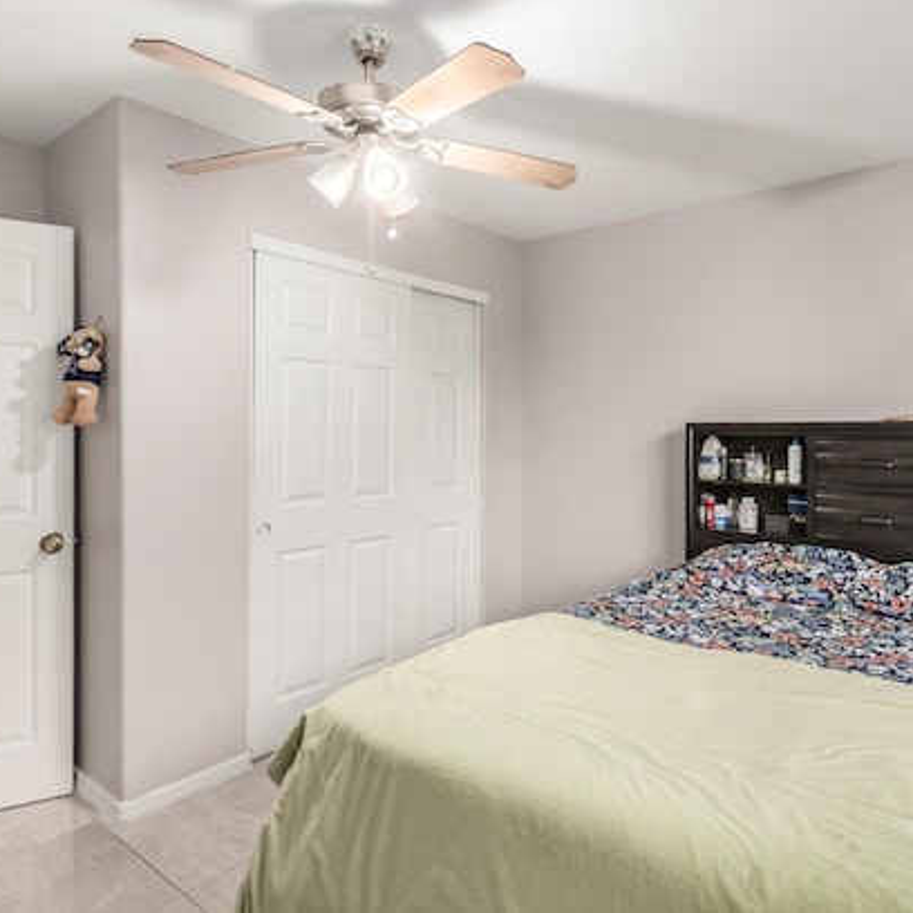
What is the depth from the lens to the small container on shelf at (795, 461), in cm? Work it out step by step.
Opposite edges: (795, 437), (794, 485)
Physical span across the view ≈ 21.0 cm
Span in pixels = √((795 - 794)² + (485 - 437)²) = 48 px
Focal length ≈ 690 px
Depth = focal length · physical span / span in pixels = 690 · 21.0 / 48 = 301.9 cm
